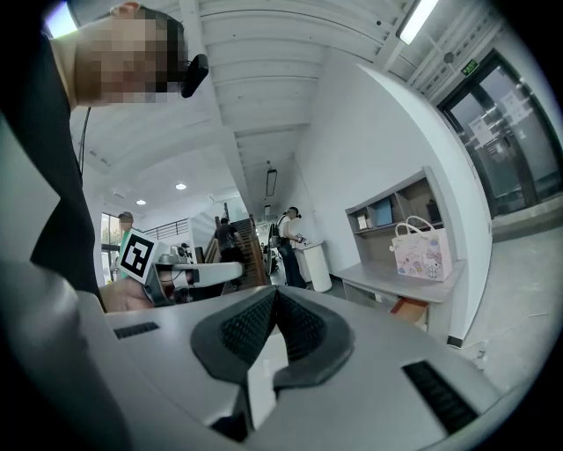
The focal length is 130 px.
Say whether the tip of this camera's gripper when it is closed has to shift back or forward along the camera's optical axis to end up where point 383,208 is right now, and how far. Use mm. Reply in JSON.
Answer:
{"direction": "forward", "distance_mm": 856}

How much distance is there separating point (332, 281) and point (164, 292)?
249.8 centimetres

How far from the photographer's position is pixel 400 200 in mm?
725

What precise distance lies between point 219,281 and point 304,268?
2270 mm

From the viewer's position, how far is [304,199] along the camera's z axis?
2746 millimetres

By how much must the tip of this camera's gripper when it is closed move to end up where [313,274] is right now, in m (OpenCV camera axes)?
(0.513, 0.759, 1.860)

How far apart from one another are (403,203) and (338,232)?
44.91 inches

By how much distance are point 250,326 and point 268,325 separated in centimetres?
2.8

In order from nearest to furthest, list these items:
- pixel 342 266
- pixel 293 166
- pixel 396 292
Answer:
pixel 396 292 → pixel 342 266 → pixel 293 166

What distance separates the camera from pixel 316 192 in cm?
221.4

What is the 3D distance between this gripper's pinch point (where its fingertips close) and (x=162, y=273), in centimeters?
16.2

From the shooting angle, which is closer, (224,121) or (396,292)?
(396,292)

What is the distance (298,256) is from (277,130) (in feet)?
7.32

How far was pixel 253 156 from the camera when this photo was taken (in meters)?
2.48

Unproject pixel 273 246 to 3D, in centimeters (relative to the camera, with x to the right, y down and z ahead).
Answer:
(-13.3, 40.0, 220.4)

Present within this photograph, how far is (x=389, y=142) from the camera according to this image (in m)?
0.76

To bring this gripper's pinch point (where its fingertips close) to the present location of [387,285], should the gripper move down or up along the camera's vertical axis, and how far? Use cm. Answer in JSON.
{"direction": "down", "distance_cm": 33.6}

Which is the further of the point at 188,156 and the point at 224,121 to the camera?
the point at 188,156

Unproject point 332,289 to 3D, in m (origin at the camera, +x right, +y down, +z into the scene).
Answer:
(0.808, 1.046, 1.876)

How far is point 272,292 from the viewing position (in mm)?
98

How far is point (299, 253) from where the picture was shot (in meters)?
2.25

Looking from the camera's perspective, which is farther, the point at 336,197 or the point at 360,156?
the point at 336,197

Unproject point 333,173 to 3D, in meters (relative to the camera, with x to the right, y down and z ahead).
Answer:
(0.681, -0.635, 1.600)

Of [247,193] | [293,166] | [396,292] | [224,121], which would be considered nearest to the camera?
[396,292]

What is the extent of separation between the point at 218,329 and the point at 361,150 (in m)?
1.48

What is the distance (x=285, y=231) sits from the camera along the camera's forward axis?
90.13 inches

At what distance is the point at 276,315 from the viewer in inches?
3.93
